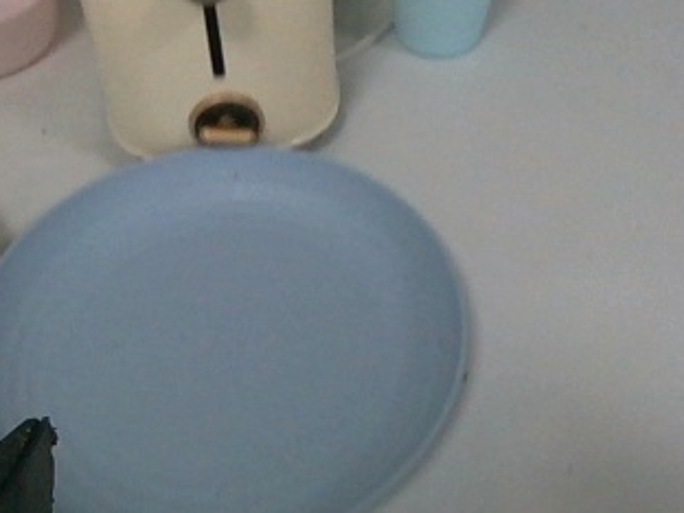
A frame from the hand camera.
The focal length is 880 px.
* **the blue plate at (215, 340) range from camera:** 41.3 cm.
* **range the blue plate at (215, 340) to the surface at (213, 117):** 12.0 cm.
* **the surface at (494, 9) camera distance:** 59.7 cm.
* **viewer distance to the surface at (468, 479):** 37.5 cm.
